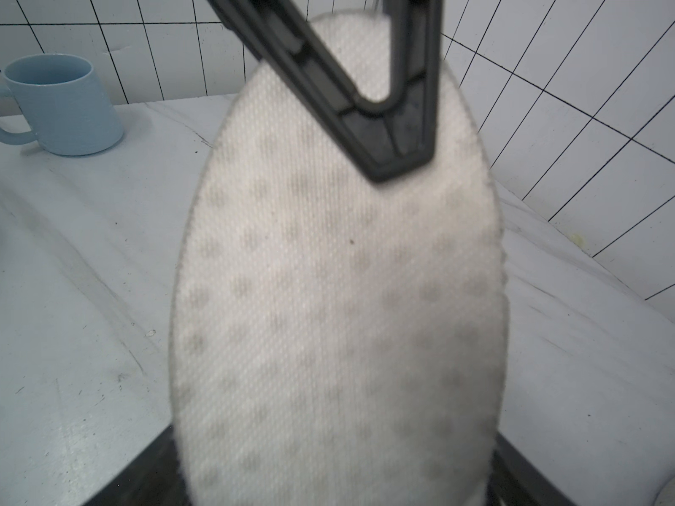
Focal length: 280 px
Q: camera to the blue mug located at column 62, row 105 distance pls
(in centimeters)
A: Its depth is about 33.0 centimeters.
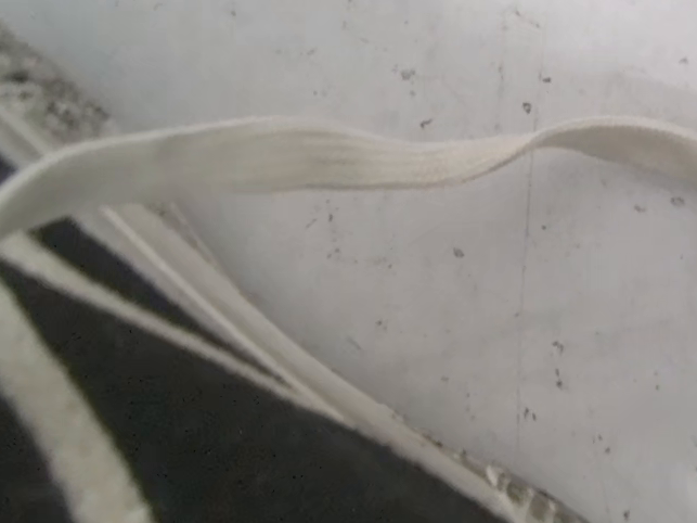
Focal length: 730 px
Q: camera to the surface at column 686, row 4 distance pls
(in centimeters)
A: Its depth is about 11.1 centimeters.
